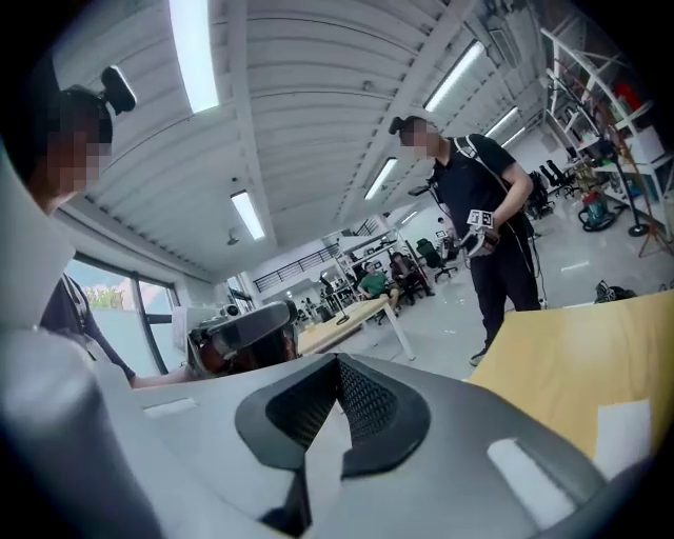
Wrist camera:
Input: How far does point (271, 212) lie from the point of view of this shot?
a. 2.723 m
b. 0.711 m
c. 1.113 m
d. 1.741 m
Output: a
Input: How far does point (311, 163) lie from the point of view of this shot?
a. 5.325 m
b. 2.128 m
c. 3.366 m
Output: b
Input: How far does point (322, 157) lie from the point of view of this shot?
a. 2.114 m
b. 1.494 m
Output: a
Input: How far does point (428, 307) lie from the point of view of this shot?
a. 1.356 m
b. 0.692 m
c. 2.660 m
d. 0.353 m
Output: c
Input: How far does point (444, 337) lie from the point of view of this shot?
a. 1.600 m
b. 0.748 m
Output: a
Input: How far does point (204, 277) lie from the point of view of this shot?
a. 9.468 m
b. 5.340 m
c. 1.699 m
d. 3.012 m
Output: d
